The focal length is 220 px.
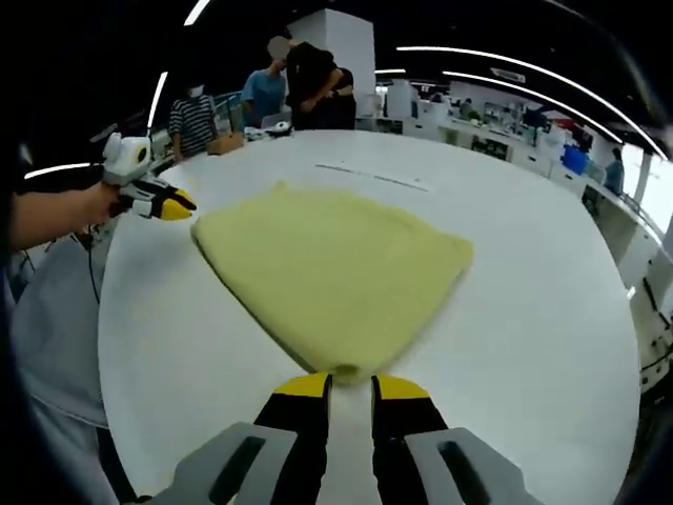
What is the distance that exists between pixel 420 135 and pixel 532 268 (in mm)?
2234

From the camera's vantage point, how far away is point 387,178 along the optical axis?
41.3 centimetres

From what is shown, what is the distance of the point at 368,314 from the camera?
16.7 cm

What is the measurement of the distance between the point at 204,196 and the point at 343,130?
0.873 metres

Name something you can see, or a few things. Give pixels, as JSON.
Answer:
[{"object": "bare forearm", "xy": [53, 216]}]

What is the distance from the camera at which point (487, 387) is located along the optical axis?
0.391 feet

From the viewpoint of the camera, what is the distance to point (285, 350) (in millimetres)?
153

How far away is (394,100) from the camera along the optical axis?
182.3 cm

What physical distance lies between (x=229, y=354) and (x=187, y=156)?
1978mm

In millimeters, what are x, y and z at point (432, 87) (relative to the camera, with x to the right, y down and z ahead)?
(1886, -3947, 3333)

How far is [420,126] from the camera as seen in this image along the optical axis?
71.96 inches

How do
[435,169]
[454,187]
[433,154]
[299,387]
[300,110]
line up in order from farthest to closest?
[300,110] > [433,154] > [435,169] > [454,187] > [299,387]

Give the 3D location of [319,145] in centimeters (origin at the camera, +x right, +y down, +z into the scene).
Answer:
(-9.7, -45.6, 72.2)

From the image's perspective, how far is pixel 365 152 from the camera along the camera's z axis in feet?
1.953

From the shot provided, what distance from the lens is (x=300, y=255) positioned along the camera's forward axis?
23.2cm

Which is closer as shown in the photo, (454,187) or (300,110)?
(454,187)

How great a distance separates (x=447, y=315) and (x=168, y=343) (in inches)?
10.10

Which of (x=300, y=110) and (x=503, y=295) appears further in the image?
(x=300, y=110)
